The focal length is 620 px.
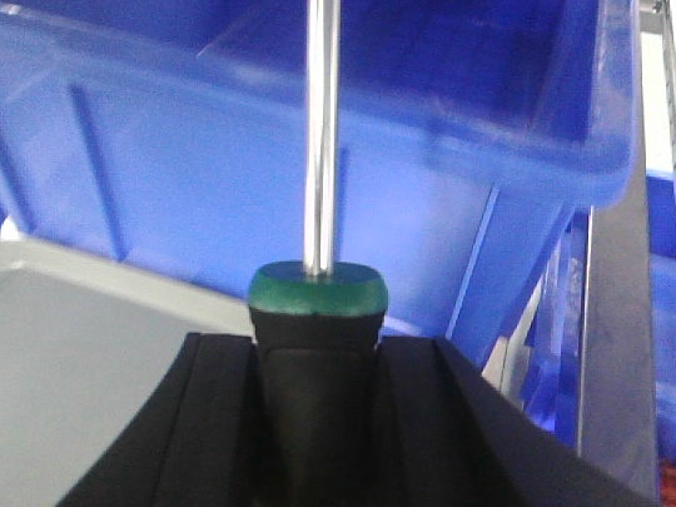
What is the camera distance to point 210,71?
9.91 inches

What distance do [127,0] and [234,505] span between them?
1.508 ft

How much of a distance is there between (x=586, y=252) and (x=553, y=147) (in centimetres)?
20.5

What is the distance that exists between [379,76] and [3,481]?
1.456ft

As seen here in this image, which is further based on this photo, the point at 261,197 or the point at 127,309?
the point at 127,309

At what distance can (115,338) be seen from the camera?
0.357m

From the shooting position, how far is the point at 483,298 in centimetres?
30.8

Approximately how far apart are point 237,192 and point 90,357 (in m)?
0.130

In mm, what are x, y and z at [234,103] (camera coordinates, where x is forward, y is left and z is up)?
(248, 42, 61)

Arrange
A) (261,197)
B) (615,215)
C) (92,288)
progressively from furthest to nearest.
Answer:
(615,215) > (92,288) > (261,197)

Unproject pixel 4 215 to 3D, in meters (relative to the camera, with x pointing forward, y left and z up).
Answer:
(0.430, 0.234, 0.026)

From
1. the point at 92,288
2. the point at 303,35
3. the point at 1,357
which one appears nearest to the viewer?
the point at 1,357

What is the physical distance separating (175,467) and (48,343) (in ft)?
1.016

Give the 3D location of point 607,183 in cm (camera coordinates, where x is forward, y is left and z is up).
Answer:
(22.7, -9.8, 2.6)

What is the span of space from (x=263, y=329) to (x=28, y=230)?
347 mm

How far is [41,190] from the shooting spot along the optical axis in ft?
1.209

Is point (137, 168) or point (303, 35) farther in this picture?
point (303, 35)

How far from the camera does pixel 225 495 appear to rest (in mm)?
75

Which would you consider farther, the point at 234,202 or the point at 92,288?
the point at 92,288

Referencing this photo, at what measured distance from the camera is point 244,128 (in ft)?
0.912

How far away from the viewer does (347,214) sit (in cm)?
29.8

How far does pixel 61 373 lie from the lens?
1.116 feet

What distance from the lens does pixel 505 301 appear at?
1.004 feet
